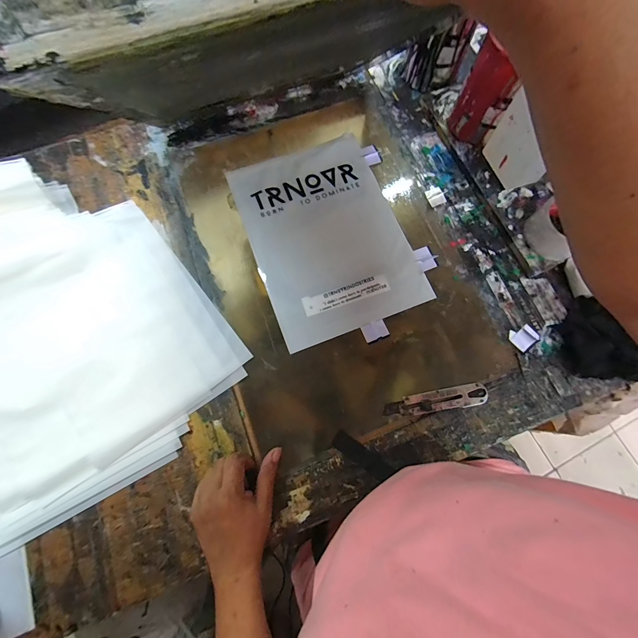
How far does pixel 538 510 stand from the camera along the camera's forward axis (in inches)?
9.79

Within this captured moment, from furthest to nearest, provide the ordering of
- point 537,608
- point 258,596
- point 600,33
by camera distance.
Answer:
1. point 258,596
2. point 537,608
3. point 600,33

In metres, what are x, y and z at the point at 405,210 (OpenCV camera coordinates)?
(0.152, -0.191, 0.541)

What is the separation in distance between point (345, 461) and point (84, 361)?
0.409 meters

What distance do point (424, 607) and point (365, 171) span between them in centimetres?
58.6

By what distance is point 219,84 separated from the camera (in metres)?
0.575

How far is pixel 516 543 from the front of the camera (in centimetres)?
23.8

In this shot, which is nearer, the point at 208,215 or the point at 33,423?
the point at 33,423

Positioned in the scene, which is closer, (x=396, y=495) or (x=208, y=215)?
(x=396, y=495)

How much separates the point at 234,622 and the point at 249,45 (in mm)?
840

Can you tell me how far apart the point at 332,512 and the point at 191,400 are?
0.251 meters

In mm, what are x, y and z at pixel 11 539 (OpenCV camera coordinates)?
(-393, 283, 392)

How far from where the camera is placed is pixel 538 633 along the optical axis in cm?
18.5

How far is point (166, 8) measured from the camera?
0.138 m

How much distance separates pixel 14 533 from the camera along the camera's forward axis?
0.394m

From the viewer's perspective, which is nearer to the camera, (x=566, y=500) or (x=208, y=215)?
(x=566, y=500)

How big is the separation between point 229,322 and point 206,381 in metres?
0.095

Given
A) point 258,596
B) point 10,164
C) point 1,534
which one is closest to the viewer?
point 258,596

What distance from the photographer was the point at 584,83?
0.490 ft

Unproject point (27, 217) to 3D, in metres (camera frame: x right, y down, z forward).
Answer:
(-0.473, -0.165, 0.498)

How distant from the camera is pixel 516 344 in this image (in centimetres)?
47.8

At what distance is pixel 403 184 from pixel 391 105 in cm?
18.5

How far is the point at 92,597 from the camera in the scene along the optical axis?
1.250 ft
